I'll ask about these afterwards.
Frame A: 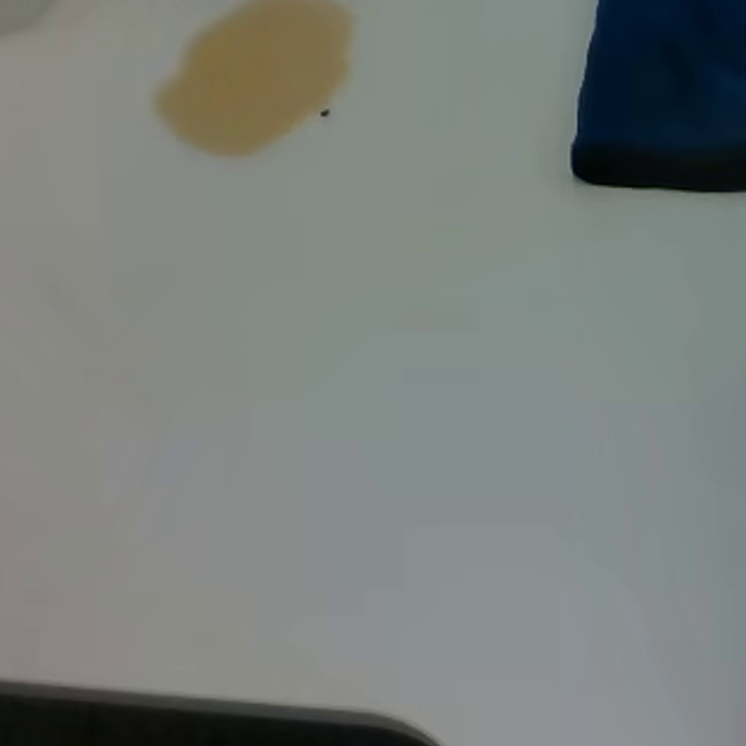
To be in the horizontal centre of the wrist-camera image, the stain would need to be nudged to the right.
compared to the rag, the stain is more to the left in this shot.
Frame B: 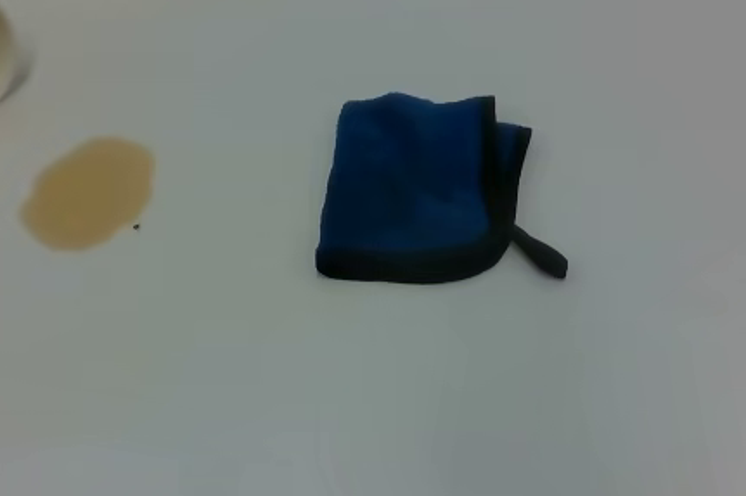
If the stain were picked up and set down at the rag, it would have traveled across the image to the right.
